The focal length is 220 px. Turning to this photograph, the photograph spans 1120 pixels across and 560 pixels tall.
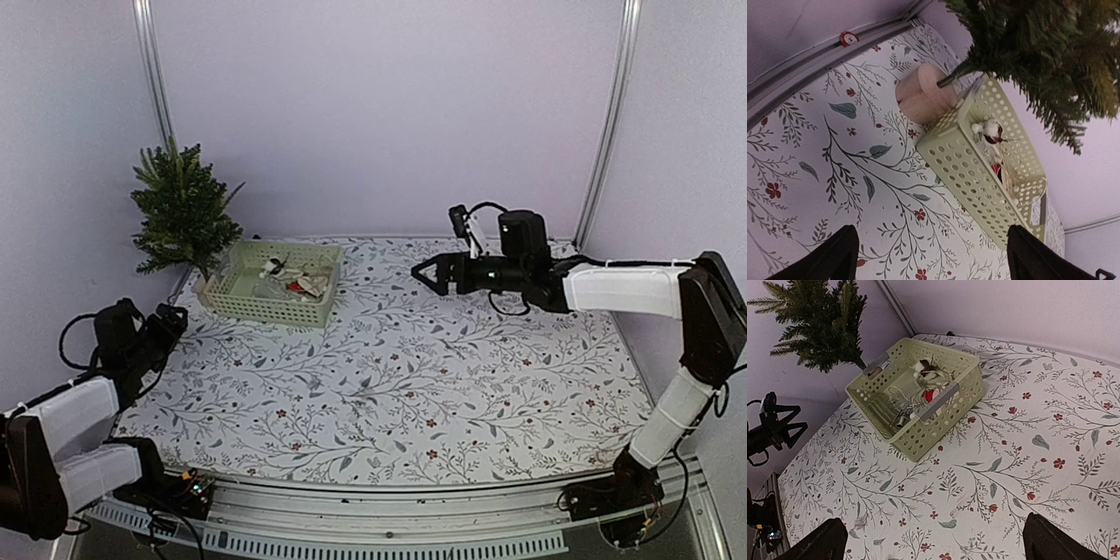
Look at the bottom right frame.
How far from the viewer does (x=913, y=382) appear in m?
0.538

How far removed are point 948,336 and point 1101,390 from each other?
46.5cm

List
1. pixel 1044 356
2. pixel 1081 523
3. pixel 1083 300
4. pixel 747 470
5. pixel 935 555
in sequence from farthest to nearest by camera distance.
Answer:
pixel 747 470 > pixel 1044 356 > pixel 1083 300 > pixel 935 555 > pixel 1081 523

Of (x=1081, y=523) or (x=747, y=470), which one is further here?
(x=747, y=470)

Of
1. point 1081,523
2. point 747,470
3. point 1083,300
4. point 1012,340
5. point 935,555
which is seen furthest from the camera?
point 747,470

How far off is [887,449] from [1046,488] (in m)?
0.304

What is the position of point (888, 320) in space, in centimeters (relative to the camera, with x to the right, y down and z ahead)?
(-16.4, -36.2, 72.9)

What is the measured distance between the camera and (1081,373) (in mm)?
335

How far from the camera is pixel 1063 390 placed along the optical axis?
334mm

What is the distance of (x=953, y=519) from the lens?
0.939 feet

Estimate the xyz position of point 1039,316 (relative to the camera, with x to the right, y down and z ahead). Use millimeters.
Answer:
(225, -217, 390)

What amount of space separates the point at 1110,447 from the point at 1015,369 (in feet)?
0.807

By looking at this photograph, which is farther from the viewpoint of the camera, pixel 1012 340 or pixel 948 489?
pixel 1012 340

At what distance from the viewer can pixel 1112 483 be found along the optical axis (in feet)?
0.688

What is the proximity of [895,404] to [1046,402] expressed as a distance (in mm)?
330

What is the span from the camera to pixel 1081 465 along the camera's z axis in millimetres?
247

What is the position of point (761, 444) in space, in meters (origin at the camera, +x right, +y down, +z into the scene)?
(-0.402, 0.057, 0.399)

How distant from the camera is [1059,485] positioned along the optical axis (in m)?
0.247

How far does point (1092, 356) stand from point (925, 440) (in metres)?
0.372

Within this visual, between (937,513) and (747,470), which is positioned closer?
(937,513)

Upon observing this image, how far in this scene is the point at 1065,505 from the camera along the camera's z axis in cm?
22.7

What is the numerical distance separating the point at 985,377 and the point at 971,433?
5.44 inches

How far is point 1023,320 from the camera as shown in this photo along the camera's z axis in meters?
0.431
